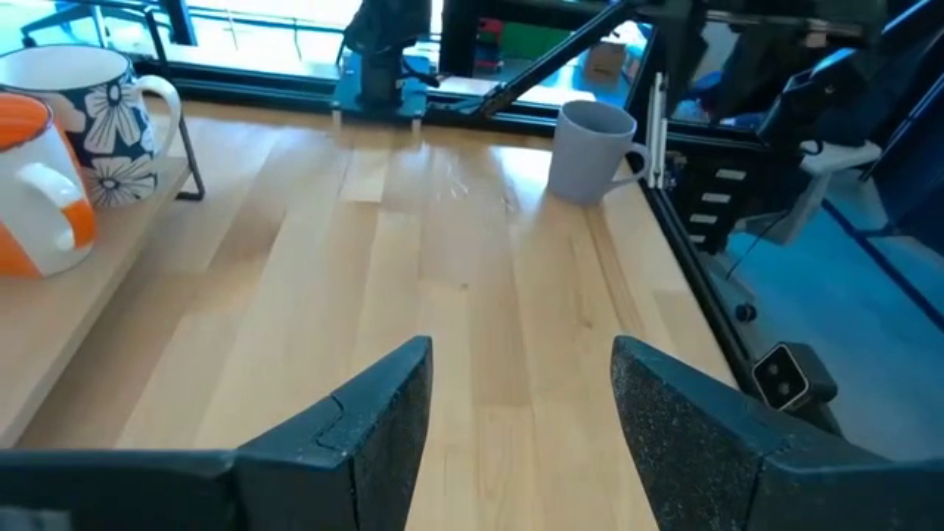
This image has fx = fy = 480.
right or left: the white handle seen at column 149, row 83 position relative to gripper in the photo?
(A) left (B) right

A

If the goal is clearance from the flowered mug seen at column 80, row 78, is the correct sideways move for the gripper right or left?
(A) right (B) left

A

If the gripper has to reach the flowered mug, which way should it move vertically in the image, up or down?
(A) up (B) down

A

Does forward motion of 0.2 meters put the gripper's fingertips on the near side of the point level with the white handle?
(A) Yes (B) No

A

What's the vertical direction in the image for the gripper to retreat from the white handle?
(A) down (B) up

A

